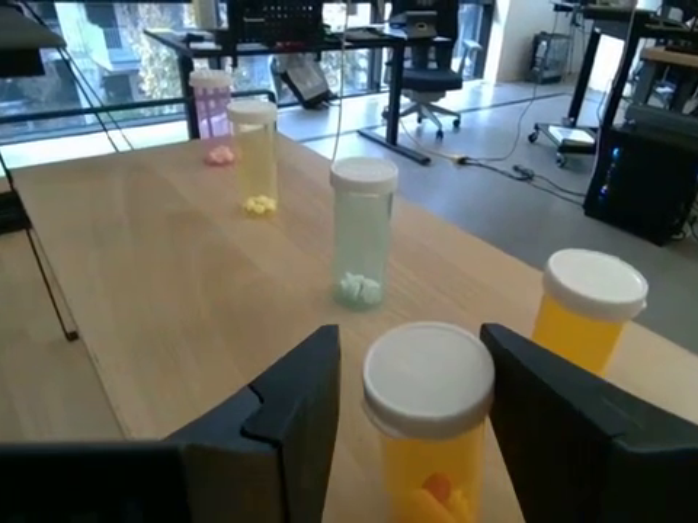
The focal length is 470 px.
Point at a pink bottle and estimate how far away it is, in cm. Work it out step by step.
Position in the image: (210, 82)
Opposite edges: (210, 70), (212, 164)
Span in pixels = sqrt((212 - 210)^2 + (164 - 70)^2) = 94 px
True span: about 6.3 cm
Depth = focal length * true span / span in pixels = 470 * 6.3 / 94 = 31.5 cm
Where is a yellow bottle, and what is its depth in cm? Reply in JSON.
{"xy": [594, 297], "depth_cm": 11.9}
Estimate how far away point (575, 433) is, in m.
0.07
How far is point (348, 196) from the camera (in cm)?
17.9
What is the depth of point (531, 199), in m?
2.70
